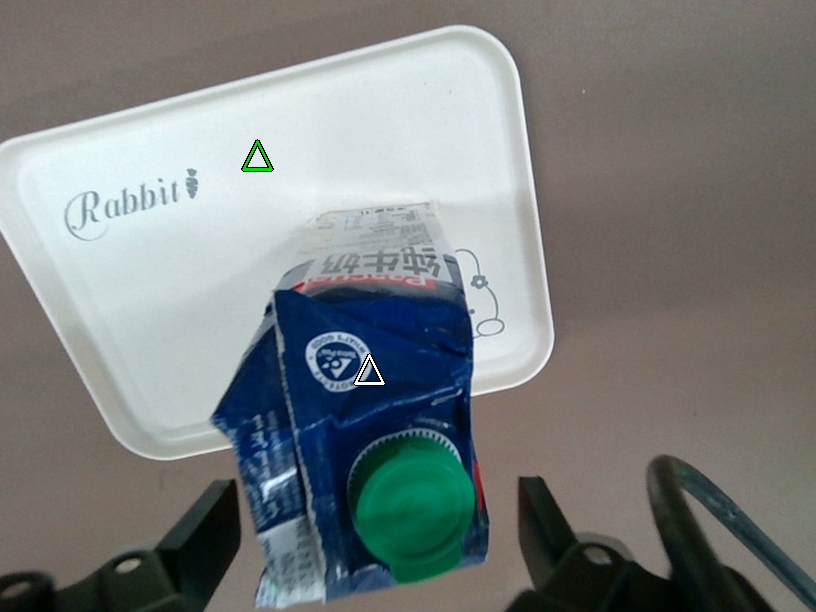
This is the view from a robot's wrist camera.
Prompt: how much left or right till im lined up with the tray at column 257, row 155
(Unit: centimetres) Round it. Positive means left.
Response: +7

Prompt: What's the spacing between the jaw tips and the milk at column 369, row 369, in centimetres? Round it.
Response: 6

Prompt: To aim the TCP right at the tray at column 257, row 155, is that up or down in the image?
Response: up

